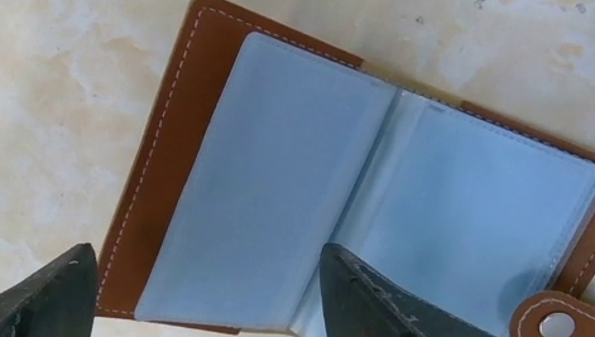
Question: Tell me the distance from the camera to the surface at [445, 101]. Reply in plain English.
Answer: Depth: 192 millimetres.

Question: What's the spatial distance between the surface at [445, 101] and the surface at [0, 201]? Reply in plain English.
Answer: Around 204 millimetres, point to point.

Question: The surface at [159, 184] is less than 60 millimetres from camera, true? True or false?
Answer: false

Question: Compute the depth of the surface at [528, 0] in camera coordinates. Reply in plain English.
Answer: The surface at [528, 0] sits about 183 millimetres away.

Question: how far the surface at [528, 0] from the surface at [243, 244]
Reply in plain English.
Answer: ~118 millimetres

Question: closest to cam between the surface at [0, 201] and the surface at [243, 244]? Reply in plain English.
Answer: The surface at [243, 244] is nearer.

